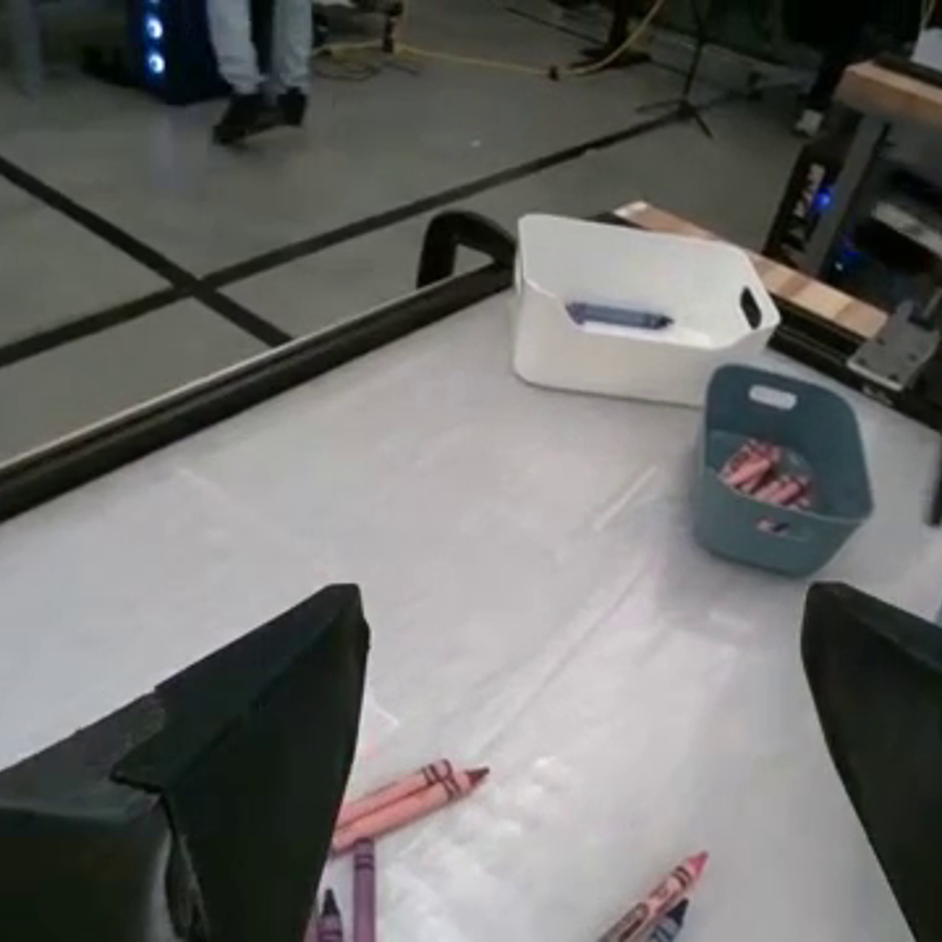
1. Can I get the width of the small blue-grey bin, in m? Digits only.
0.128
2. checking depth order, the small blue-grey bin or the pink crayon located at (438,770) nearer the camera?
pink crayon
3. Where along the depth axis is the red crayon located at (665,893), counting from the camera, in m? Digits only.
0.369
